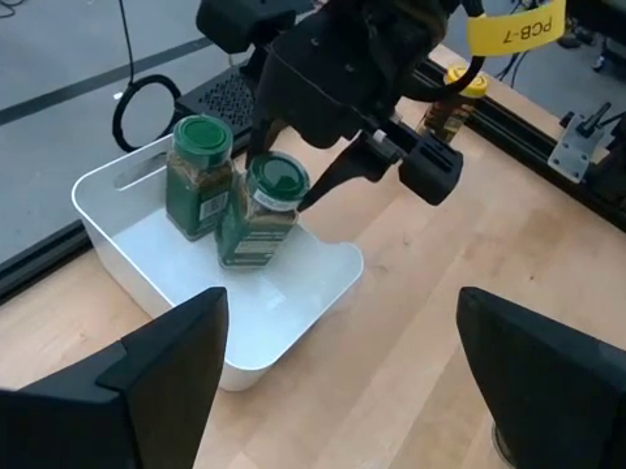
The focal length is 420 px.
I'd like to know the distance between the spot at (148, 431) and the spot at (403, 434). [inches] approx 12.6 inches
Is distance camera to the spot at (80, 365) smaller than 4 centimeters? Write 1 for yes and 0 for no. 0
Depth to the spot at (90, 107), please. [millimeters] Maybe 1576 millimeters.
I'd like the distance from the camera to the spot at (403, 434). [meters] I'd estimate 0.338 meters.
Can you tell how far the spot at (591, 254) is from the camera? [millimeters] I'd say 534 millimeters.
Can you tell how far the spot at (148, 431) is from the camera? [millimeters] It's about 63 millimeters away.
